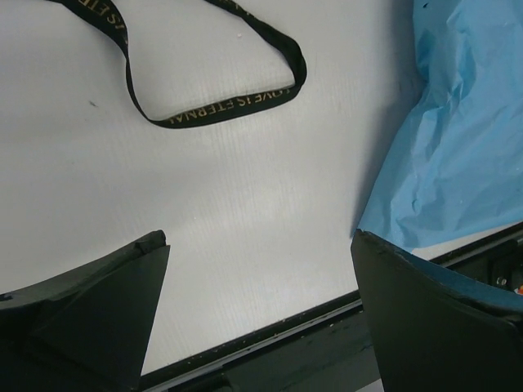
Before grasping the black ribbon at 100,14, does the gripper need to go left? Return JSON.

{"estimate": true}

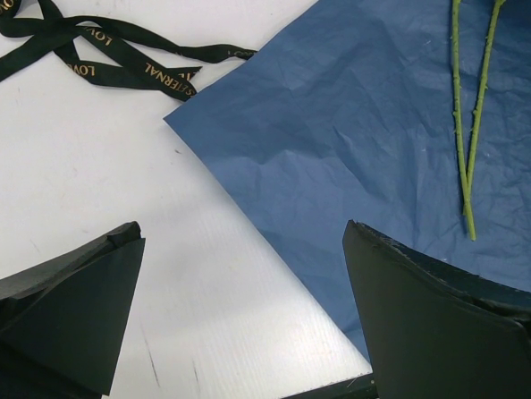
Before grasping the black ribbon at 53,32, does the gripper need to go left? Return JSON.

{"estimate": true}

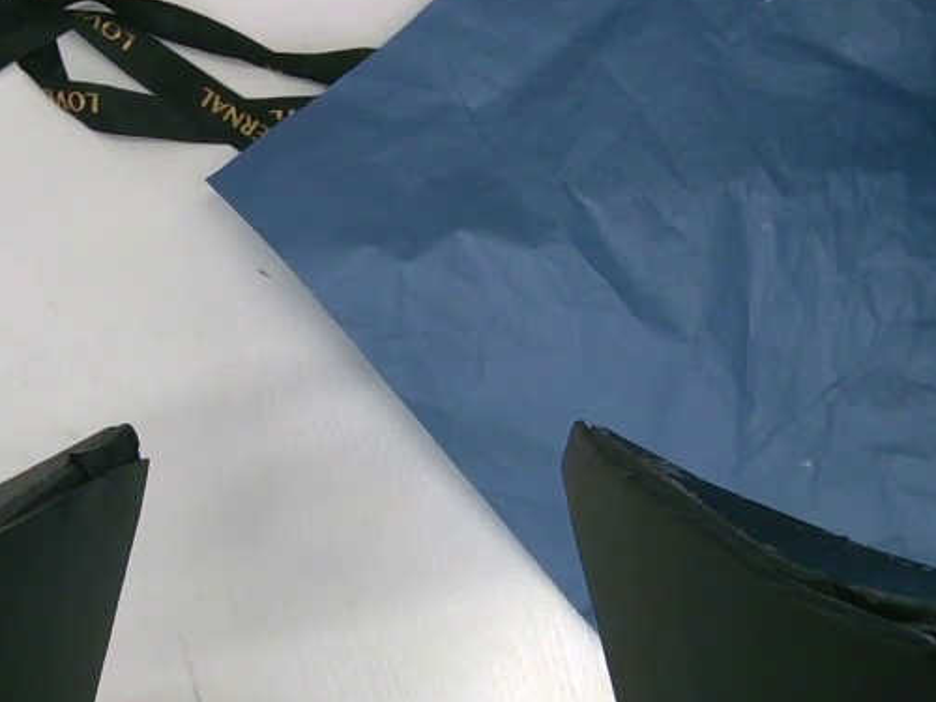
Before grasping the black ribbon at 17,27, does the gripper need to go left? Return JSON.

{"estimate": true}

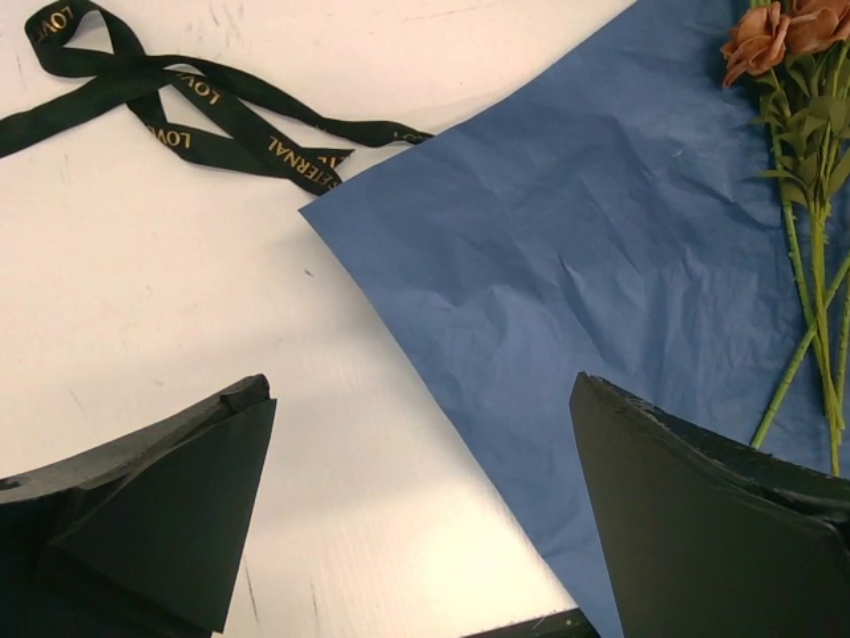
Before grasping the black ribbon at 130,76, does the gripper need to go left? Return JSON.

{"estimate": true}

